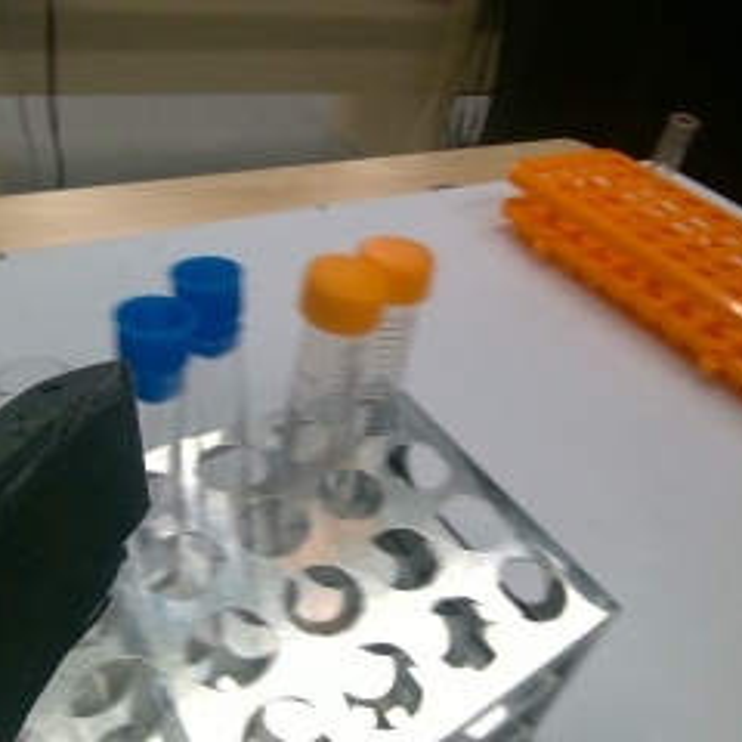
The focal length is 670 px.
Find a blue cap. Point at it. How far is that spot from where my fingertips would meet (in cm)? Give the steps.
Where the fingertips would meet: at (461, 382), depth ≈ 11.2 cm
Blue cap: at (153, 319), depth ≈ 13.6 cm
Forward = object depth − fingertip depth = 13.6 − 11.2 = 2.4 cm
Right of the fingertips ≈ -6.0 cm
Down from the fingertips ≈ -1.2 cm
Straight-line distance = √(forward² + right² + down²) = √(2.4² + (-6.0)² + (-1.2)²) = 6.6 cm
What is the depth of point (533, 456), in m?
0.317
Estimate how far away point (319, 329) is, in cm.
16.1
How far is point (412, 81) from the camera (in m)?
1.858
